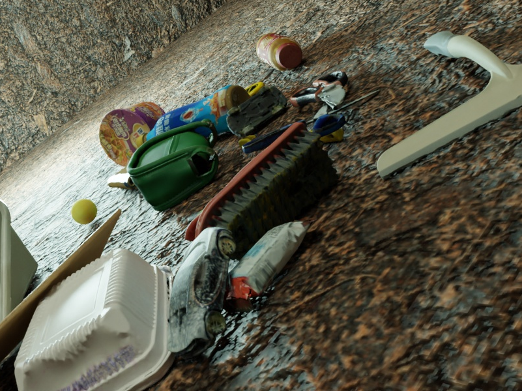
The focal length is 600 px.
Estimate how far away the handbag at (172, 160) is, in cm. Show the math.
Opposite edges: (136, 188), (217, 134)
Physical size across the line of sight: about 13.0 cm
Apparent size = sqrt((217 - 136)^2 + (188 - 134)^2) = 97 px
Distance from the camera = focal length * physical size / apparent size = 600 * 13.0 / 97 = 80.4 cm
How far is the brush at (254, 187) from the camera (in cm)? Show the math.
Opposite edges: (191, 240), (311, 132)
Physical size across the line of sight: about 14.4 cm
Apparent size = sqrt((311 - 191)^2 + (240 - 132)^2) = 161 px
Distance from the camera = focal length * physical size / apparent size = 600 * 14.4 / 161 = 53.7 cm
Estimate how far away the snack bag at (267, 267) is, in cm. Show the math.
Opposite edges: (297, 221), (227, 309)
Physical size across the line of sight: about 8.7 cm
Apparent size = sqrt((297 - 227)^2 + (309 - 221)^2) = 112 px
Distance from the camera = focal length * physical size / apparent size = 600 * 8.7 / 112 = 46.6 cm
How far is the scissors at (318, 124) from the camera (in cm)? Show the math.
Opposite edges: (242, 146), (377, 93)
Physical size across the line of sight: about 15.7 cm
Apparent size = sqrt((377 - 242)^2 + (146 - 93)^2) = 145 px
Distance from the camera = focal length * physical size / apparent size = 600 * 15.7 / 145 = 65.0 cm
